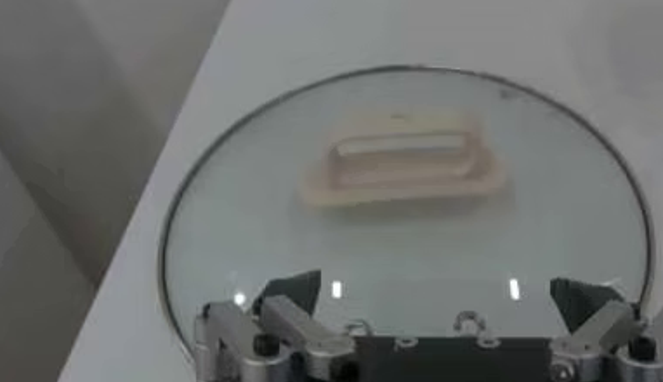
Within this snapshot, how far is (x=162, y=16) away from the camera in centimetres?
68.0

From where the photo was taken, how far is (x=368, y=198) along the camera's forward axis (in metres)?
0.307

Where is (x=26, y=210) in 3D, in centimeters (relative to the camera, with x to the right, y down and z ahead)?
(-35.3, 2.1, 72.2)

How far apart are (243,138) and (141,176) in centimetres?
50.9

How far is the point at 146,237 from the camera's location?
1.156 ft

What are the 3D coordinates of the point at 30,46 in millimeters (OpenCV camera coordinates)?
(-356, -174, 718)

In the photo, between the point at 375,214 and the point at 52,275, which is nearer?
the point at 375,214

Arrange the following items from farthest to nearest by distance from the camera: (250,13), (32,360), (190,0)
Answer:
(32,360) → (190,0) → (250,13)

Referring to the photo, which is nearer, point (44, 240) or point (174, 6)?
point (174, 6)

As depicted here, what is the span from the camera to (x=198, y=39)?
0.696m

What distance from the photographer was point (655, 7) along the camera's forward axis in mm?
466

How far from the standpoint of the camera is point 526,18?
474mm

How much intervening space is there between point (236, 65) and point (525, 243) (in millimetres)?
280

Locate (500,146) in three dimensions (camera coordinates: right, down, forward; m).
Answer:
(0.109, -0.028, 0.356)

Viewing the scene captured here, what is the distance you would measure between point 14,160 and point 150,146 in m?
0.196

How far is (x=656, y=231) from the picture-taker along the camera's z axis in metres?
0.305

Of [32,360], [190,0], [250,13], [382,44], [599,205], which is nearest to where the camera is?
[599,205]

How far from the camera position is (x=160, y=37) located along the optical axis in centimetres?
69.9

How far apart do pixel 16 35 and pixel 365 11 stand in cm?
44.6

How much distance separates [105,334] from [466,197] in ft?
0.673

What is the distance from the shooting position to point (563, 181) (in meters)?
0.331

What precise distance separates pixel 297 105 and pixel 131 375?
0.670ft

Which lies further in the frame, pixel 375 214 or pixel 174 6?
pixel 174 6
